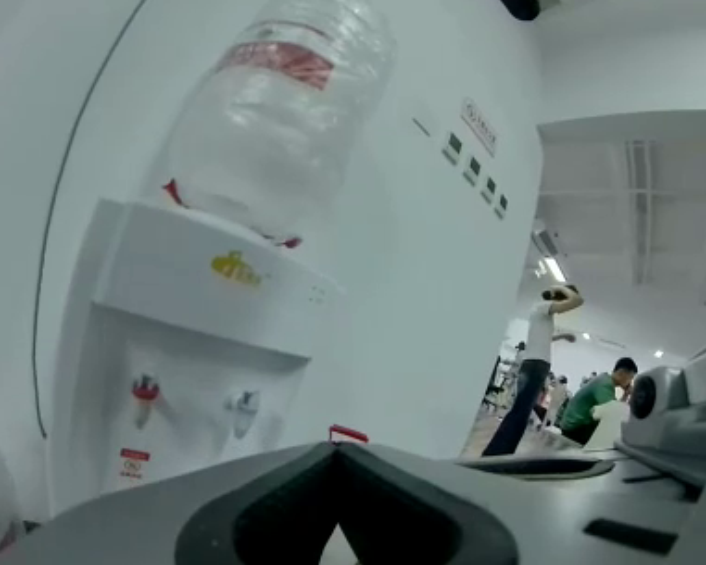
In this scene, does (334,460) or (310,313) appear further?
(310,313)

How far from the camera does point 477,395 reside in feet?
3.894

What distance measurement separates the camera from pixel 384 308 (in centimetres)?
76.2

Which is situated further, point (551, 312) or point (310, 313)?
point (551, 312)

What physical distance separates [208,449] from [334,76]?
0.509 metres

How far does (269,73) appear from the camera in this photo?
0.299m

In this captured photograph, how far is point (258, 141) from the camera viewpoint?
303mm

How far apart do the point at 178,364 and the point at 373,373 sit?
1.917 ft

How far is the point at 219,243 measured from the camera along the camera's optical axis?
0.248 m

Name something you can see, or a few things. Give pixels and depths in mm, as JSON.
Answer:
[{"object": "dispenser", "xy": [210, 330], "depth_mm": 249}]

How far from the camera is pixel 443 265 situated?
2.972 feet

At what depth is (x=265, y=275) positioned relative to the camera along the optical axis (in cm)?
27.8

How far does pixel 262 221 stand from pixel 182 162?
13.4 centimetres

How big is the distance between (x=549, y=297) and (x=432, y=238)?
178.8 cm

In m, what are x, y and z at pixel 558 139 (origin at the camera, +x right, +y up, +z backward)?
(1.182, 0.841, -1.357)

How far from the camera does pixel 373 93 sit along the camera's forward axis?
0.396 meters

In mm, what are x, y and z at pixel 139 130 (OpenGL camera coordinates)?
(-356, 270, -379)
